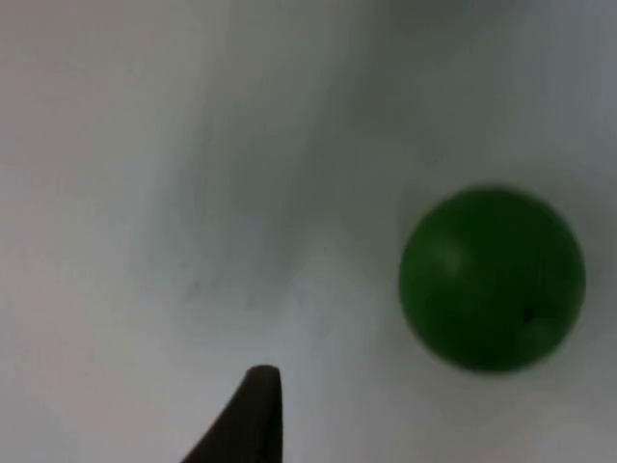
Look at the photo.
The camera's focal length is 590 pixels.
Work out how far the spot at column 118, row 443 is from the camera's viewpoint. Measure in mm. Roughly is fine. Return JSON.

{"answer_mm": 166}

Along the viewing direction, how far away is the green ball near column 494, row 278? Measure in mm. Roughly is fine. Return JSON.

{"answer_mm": 132}

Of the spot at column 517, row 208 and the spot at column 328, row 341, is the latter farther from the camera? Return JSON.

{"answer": true}

